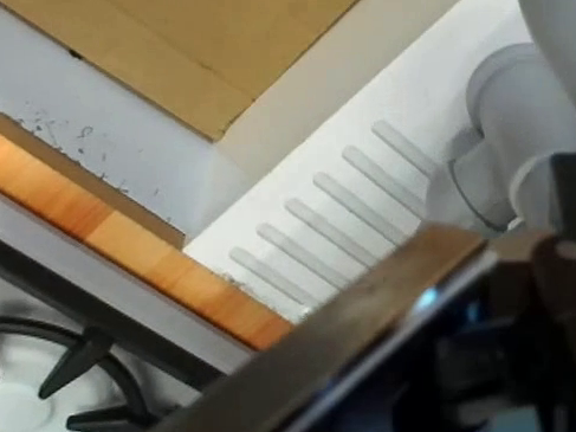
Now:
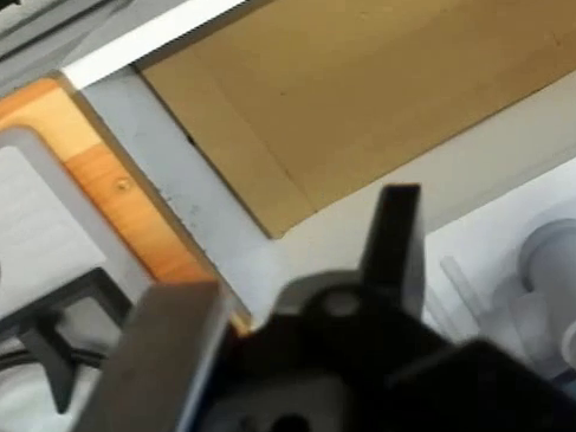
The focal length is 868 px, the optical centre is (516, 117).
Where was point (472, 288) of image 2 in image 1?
[418, 148]
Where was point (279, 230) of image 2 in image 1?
[218, 129]
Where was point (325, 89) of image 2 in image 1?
out of view
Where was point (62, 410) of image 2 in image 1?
out of view
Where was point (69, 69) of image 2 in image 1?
out of view
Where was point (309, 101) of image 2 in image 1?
out of view
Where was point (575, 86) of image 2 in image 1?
out of view
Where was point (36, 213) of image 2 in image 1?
out of view
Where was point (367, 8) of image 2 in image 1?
out of view
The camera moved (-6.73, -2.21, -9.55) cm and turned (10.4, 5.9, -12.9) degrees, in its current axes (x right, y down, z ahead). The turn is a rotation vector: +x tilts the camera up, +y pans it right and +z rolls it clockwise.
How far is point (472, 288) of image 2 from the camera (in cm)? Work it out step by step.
Match in image 1: (418, 148)
Lens distortion: small
With the camera's turn undone = (418, 148) rotated by (-10.4, -5.9, 12.9) degrees = (301, 275)
Shift in x = 301 - 472 = -171 px
Pixels from centre = 301 - 516 = -215 px
Depth = (focal length × move right - pixels from centre × move ahead) / shift = (868 × (-6.73) - (-215) × (-9.55)) / (-171) = (-5841.64 - 2053.25) / (-171) = -7894.89 / (-171) = 46.2 cm
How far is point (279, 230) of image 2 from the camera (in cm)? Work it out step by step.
Match in image 1: (218, 129)
Lens distortion: small
With the camera's turn undone = (218, 129) rotated by (-10.4, -5.9, 12.9) degrees = (97, 210)
Shift in x = 97 - 279 = -182 px
Pixels from centre = 97 - 516 = -419 px
Depth = (focal length × move right - pixels from centre × move ahead) / shift = (868 × (-6.73) - (-419) × (-9.55)) / (-182) = (-5841.64 - 4001.45) / (-182) = -9843.09 / (-182) = 54.1 cm
